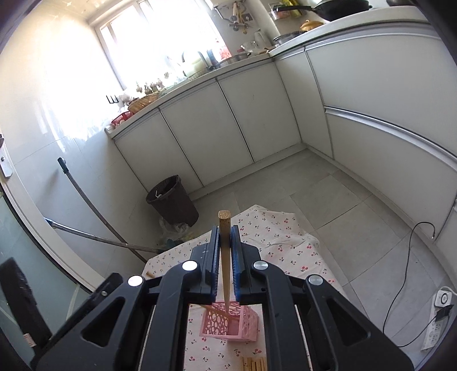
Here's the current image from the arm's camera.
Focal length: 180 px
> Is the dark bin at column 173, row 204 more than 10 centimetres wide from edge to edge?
yep
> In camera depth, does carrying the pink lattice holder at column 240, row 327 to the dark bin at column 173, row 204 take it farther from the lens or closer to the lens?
farther
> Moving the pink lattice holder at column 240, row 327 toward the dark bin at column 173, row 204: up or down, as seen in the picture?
up
